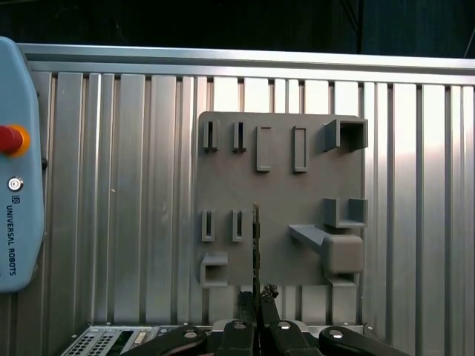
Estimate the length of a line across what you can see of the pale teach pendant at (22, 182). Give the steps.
Real size ~ 26.7 cm
Edges: (22, 56), (22, 288)
Size in the image = 288 - 56 = 232 px
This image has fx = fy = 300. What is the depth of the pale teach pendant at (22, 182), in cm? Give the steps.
Depth = focal length * real size / size in the image = 300 * 26.7 / 232 = 34.5 cm
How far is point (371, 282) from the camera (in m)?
0.376
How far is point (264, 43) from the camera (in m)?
1.180
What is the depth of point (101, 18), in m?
1.150
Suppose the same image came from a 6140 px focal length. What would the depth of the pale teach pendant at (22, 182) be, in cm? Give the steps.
Depth = focal length * real size / size in the image = 6140 * 26.7 / 232 = 706.6 cm
